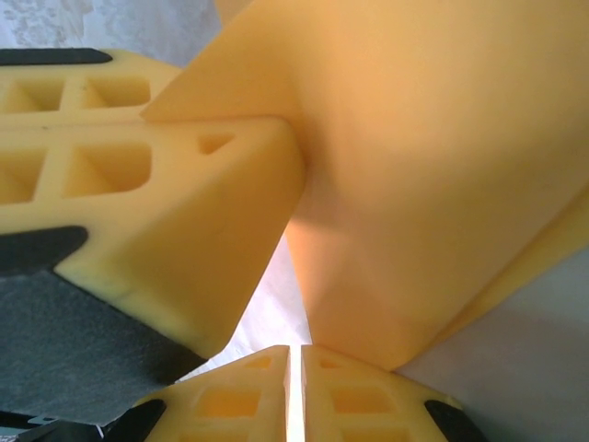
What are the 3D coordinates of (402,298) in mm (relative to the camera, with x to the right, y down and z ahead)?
(18, 12, 61)

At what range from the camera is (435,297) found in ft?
0.18

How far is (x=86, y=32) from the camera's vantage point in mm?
137

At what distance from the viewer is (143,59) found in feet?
0.23

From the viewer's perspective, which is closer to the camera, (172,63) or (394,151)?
(394,151)

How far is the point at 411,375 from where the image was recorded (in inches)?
2.68

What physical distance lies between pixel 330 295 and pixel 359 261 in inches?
0.54

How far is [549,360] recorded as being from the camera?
44mm

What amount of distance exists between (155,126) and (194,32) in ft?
0.11

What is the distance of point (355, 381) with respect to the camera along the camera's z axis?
70mm

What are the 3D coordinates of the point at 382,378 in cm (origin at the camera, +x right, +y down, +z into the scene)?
(1.7, 3.0, 7.1)

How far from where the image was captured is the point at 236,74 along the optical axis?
0.06 metres

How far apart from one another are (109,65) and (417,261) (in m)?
0.06

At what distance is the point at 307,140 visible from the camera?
0.203 feet

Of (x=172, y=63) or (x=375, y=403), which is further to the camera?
(x=172, y=63)

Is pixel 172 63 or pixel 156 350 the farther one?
pixel 172 63

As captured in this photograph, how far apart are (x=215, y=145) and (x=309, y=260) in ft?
0.11

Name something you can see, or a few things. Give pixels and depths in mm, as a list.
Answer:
- paper [414,166]: 49 mm
